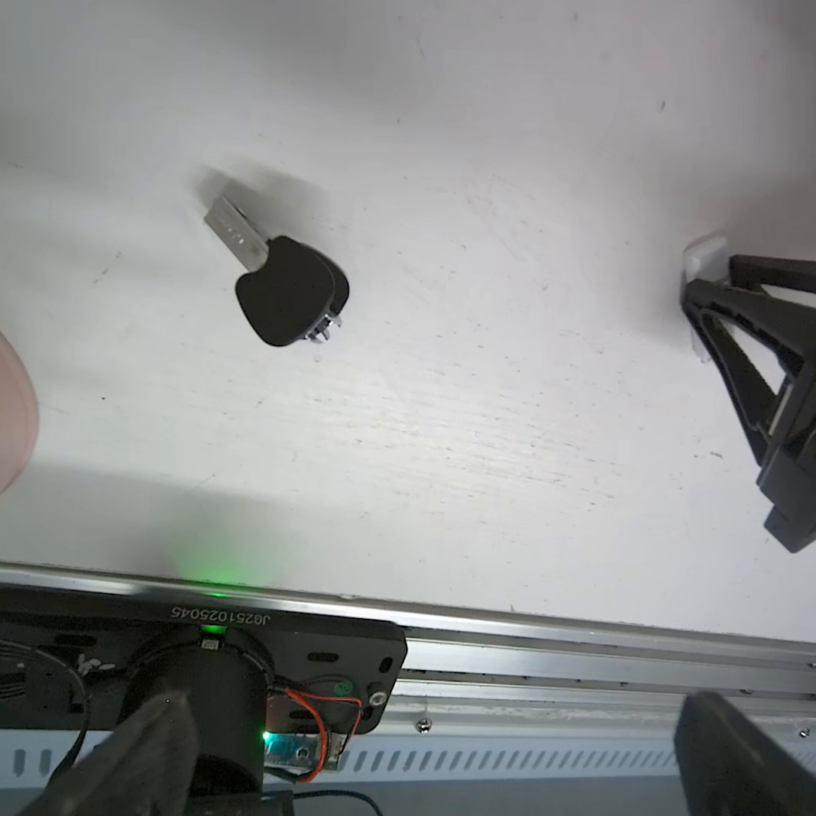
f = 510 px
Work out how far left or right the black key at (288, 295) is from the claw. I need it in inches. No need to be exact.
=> left 2
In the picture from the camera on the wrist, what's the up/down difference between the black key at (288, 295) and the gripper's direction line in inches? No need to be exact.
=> up 2
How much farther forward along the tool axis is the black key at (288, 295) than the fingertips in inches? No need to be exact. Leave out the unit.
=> 4
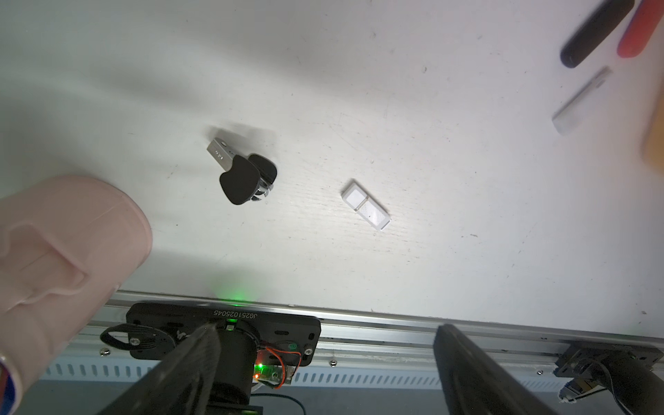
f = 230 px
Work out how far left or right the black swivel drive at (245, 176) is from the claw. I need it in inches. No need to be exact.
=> left 2
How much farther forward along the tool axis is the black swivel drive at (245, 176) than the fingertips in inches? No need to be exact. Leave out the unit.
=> 4
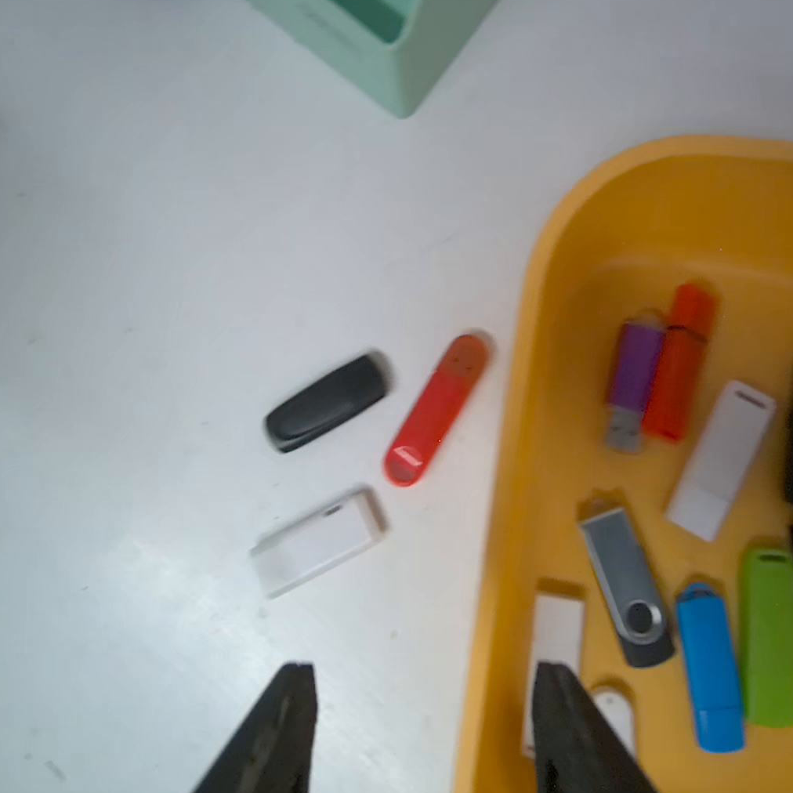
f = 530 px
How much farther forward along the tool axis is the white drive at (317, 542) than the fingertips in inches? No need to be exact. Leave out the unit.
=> 4
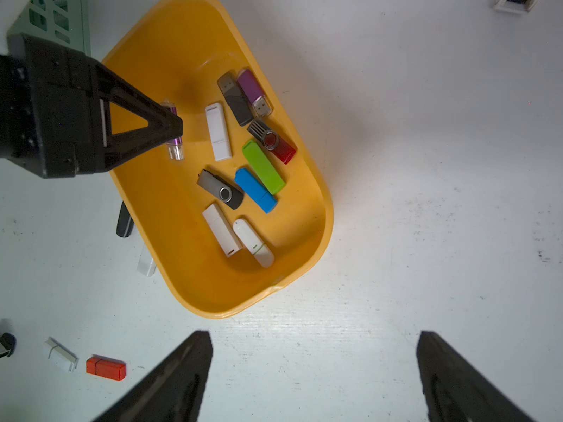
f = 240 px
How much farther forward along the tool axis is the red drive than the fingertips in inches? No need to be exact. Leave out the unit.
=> 5
